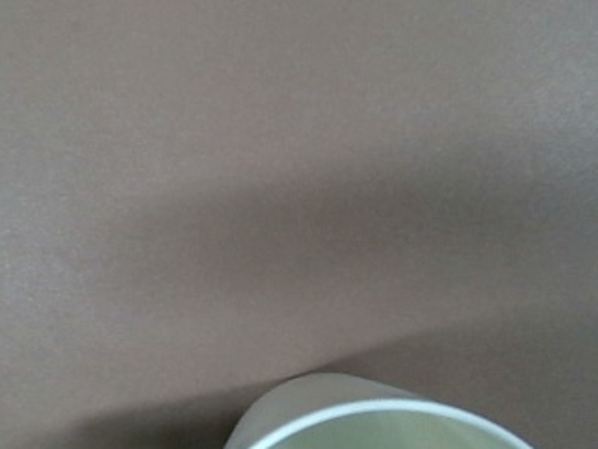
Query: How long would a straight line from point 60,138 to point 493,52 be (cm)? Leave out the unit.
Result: 12.5
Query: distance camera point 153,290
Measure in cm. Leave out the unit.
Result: 20.1
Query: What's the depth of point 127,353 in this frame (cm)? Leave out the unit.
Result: 20.0
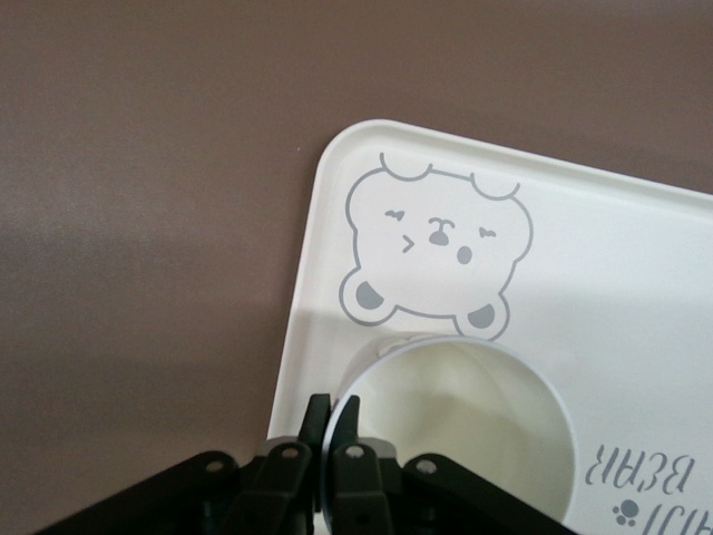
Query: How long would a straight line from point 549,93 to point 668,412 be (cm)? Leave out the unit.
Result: 19.6
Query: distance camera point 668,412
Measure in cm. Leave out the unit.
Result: 24.8
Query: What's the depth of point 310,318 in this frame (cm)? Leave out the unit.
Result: 22.2
